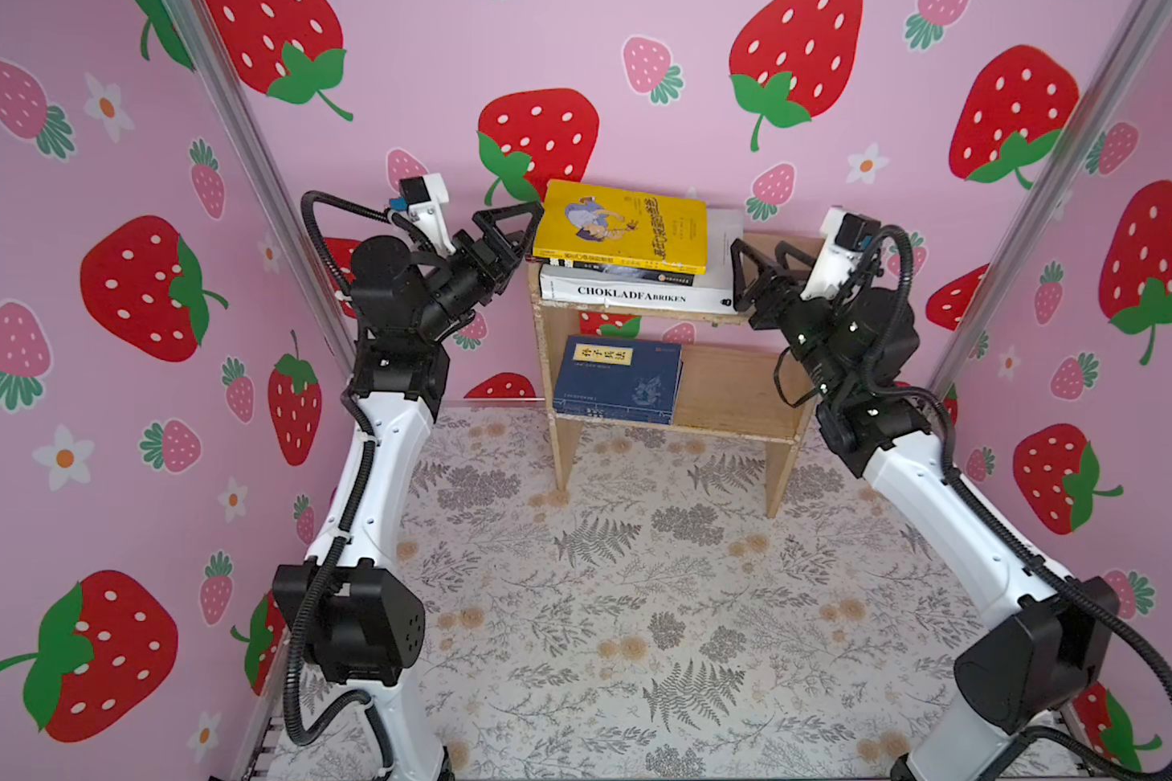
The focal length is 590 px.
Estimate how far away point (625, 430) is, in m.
1.200
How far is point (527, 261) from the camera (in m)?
0.722
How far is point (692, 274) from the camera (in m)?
0.714
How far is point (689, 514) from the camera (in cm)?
106.7
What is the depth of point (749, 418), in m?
0.930
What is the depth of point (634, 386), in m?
0.906
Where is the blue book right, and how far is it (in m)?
(630, 380), 0.914 m
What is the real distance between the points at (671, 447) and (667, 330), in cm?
23.0
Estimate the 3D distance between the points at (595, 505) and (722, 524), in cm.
23.3
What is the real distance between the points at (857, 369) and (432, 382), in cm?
42.4
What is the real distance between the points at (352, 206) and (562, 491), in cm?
60.5
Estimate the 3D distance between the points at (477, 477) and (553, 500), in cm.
16.0
